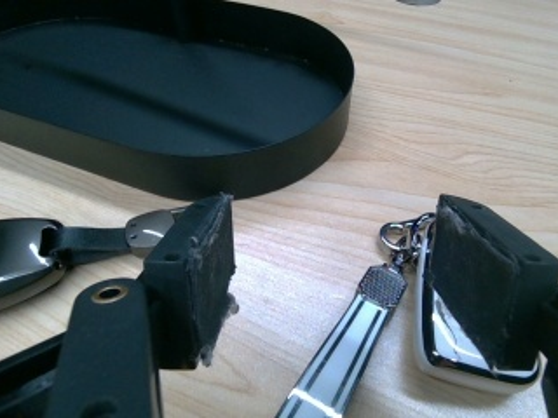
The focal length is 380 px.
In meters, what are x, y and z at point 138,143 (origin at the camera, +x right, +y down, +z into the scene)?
(-0.078, -0.037, 0.218)

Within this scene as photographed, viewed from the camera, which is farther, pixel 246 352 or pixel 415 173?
pixel 415 173

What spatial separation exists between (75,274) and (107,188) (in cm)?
4.9

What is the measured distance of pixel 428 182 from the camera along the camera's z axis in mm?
193

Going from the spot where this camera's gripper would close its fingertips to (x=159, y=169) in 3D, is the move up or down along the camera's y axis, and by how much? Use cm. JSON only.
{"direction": "up", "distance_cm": 2.4}

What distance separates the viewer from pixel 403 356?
0.135 metres

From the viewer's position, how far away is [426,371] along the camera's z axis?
0.402 feet

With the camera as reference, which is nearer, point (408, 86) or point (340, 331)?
point (340, 331)

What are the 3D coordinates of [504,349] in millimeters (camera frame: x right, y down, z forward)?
(44, 28, 71)

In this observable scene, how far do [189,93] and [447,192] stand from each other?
0.169m

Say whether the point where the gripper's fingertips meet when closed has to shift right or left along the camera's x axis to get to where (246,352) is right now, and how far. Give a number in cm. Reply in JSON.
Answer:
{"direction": "left", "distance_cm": 2.8}

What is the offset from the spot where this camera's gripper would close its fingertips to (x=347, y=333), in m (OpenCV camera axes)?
(0.008, 0.036, 0.016)

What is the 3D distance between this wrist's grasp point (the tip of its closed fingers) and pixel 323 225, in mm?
65

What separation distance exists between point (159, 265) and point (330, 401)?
67mm

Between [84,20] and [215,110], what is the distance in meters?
0.176

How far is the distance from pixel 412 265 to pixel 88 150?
159 millimetres

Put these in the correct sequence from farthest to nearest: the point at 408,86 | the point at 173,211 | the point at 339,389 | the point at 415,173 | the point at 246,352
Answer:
the point at 408,86 > the point at 415,173 > the point at 173,211 > the point at 246,352 > the point at 339,389

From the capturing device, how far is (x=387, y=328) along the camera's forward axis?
14.2 centimetres

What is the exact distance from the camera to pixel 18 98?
25.0cm

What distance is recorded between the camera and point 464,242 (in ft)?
0.276

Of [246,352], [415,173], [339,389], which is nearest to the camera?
[339,389]

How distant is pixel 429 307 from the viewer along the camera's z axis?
129 millimetres

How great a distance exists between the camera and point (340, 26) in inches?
12.40

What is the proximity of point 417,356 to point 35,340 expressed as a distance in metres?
0.139

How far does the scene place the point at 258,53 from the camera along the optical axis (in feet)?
0.912

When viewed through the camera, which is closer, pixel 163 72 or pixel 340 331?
pixel 340 331

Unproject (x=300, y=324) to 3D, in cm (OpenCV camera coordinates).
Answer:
(0.9, 4.5, 14.5)
